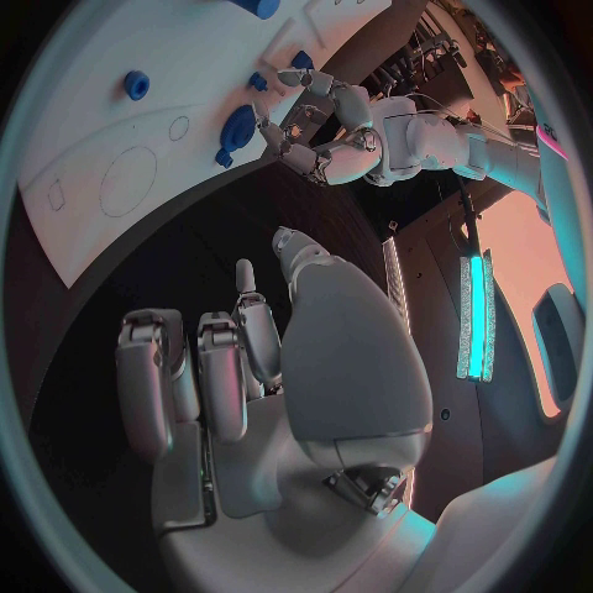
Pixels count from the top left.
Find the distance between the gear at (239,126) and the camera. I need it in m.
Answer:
0.172
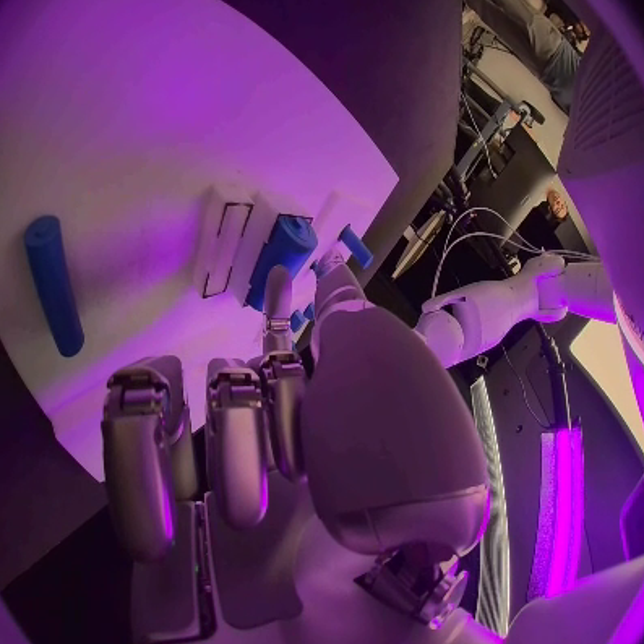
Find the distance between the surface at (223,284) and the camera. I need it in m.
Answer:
0.134
